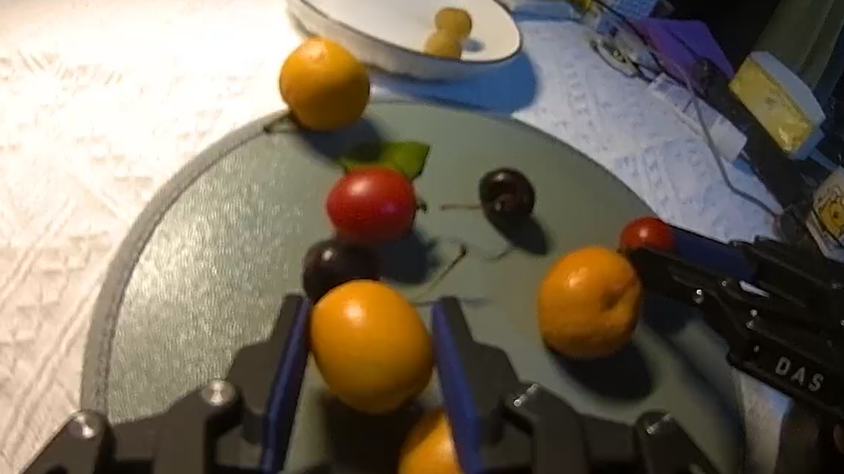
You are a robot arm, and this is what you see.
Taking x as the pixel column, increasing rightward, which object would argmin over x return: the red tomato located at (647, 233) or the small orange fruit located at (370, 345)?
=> The small orange fruit.
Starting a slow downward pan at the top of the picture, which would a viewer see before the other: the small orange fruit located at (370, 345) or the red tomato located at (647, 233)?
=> The red tomato.
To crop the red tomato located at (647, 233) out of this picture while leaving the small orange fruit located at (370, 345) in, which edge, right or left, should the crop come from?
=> Right.
